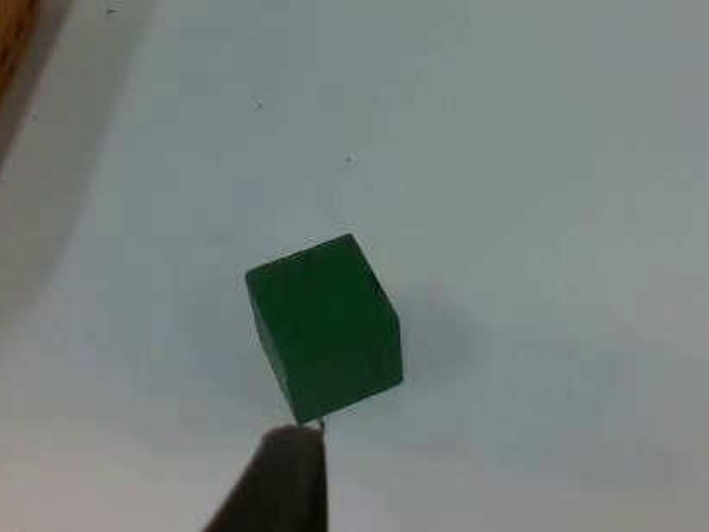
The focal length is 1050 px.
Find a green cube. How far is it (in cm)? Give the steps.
Position in the image: (328, 323)
Opposite edges: (298, 254), (358, 400)
Apparent span = √((358 − 298)² + (400 − 254)²) = 158 px
Actual span ≈ 6.5 cm
Distance from the camera = focal length × actual span ÷ apparent span = 1050 × 6.5 ÷ 158 = 43.2 cm
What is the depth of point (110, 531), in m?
0.412
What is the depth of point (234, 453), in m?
0.430
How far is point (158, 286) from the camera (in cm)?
48.6
